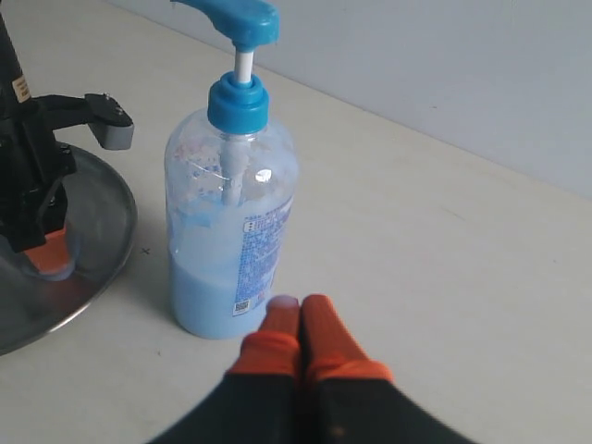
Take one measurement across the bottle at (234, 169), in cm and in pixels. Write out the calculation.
Physical size ≈ 8.1 cm
Edges: (166, 169), (298, 169)
Size in pixels = 298 − 166 = 132 px
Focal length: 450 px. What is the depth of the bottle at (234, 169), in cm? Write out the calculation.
Depth = focal length × physical size ÷ size in pixels = 450 × 8.1 ÷ 132 = 27.6 cm
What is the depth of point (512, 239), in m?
0.518
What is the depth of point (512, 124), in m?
0.574
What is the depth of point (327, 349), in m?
0.089
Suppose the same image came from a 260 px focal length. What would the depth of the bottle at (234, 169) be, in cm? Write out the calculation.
Depth = focal length × physical size ÷ size in pixels = 260 × 8.1 ÷ 132 = 16.0 cm
